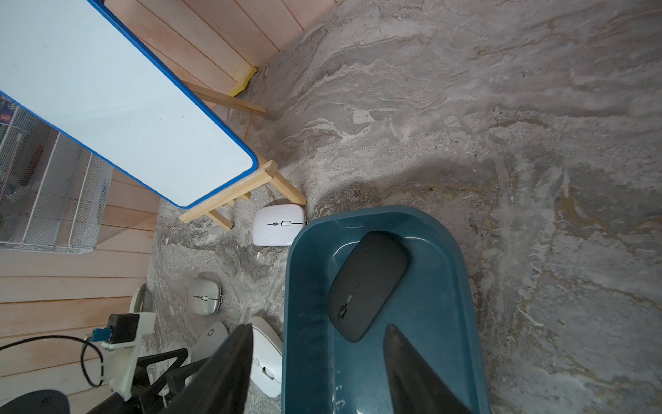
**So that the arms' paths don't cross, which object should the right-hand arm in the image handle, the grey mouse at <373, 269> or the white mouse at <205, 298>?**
the grey mouse

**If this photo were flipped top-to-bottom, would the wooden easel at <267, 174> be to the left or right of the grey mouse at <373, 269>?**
left

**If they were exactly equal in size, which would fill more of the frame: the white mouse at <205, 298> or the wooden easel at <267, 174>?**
the wooden easel

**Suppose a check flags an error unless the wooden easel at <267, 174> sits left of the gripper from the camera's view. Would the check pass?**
yes

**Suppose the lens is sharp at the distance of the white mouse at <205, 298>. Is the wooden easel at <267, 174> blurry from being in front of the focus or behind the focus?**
in front of the focus

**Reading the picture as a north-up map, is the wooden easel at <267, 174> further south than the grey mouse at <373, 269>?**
no

